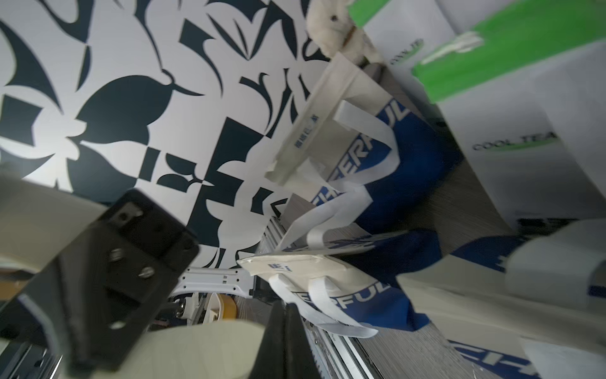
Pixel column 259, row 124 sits 71 centimetres from the camera.
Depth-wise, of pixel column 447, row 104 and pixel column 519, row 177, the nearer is pixel column 447, row 104.
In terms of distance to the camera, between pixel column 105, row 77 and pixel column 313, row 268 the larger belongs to pixel column 105, row 77.
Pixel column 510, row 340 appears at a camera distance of 11 centimetres.
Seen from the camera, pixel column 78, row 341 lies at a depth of 9 centimetres.
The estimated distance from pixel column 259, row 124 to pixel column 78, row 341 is 67 centimetres.
